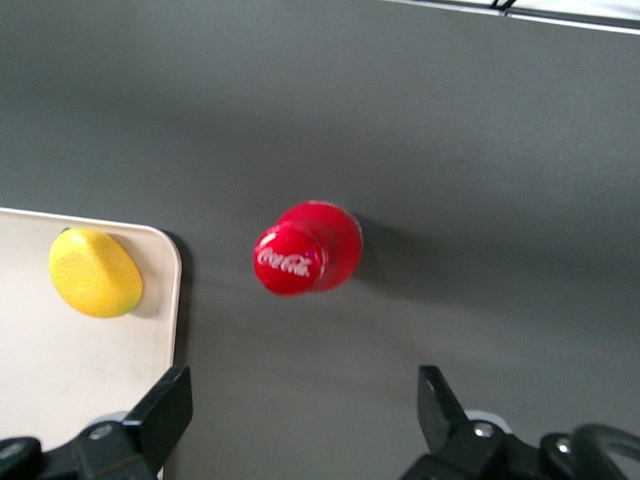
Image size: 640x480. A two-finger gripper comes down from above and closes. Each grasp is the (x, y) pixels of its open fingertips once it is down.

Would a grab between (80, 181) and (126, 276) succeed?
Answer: No

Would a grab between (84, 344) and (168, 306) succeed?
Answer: No

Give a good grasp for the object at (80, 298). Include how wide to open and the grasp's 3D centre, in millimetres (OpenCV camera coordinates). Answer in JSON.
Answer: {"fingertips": [[88, 220], [120, 320]], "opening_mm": 90, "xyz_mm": [-188, 26, 326]}

